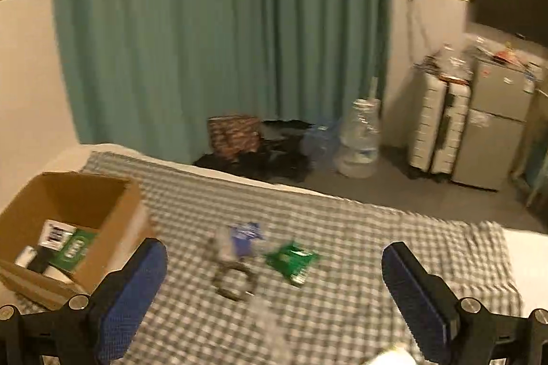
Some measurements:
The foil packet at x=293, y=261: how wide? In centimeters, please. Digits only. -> 6.7
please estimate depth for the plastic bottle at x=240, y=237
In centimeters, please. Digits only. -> 46.4
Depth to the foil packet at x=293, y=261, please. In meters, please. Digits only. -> 0.449
